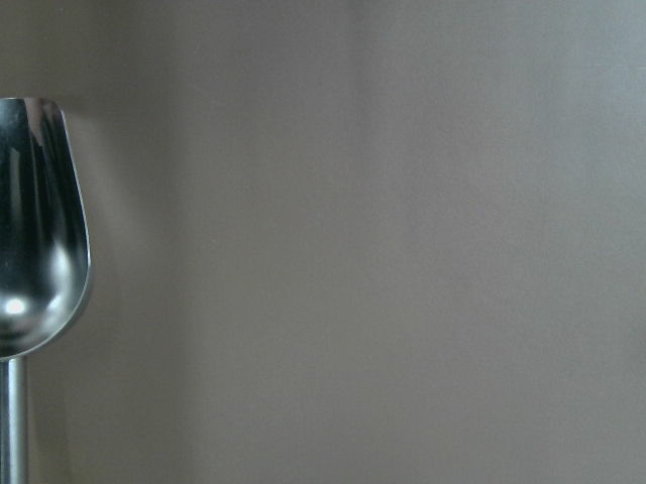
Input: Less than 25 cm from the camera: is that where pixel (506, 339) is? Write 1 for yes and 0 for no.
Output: 0
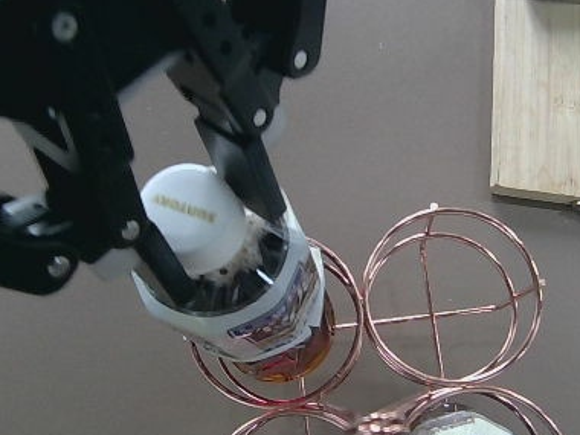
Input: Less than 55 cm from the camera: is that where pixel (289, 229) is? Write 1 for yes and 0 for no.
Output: 1
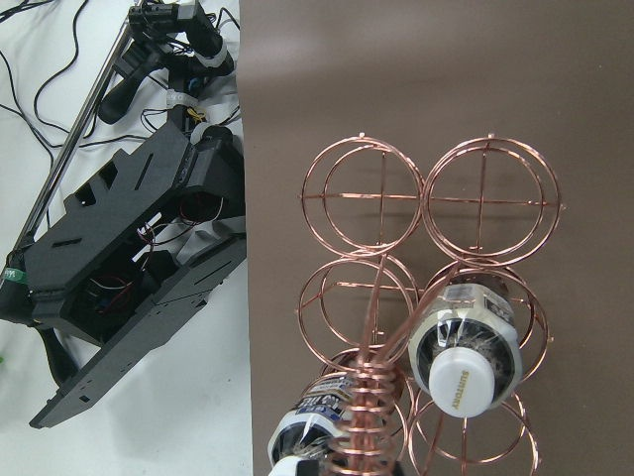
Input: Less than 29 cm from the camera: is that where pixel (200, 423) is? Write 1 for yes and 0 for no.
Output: 0
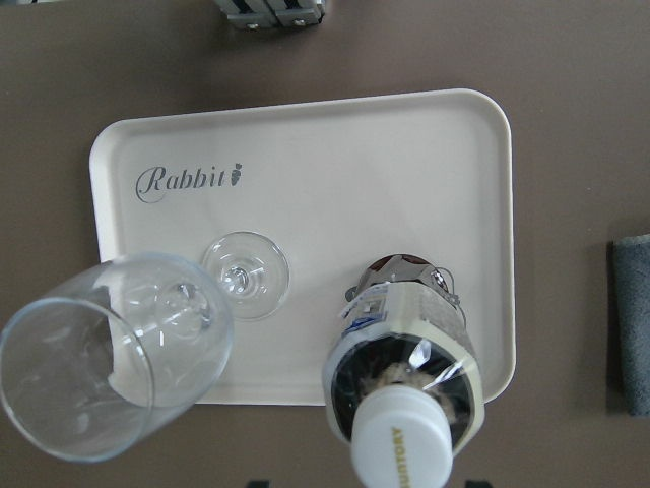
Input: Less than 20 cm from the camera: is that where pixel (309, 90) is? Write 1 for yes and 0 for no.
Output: 0
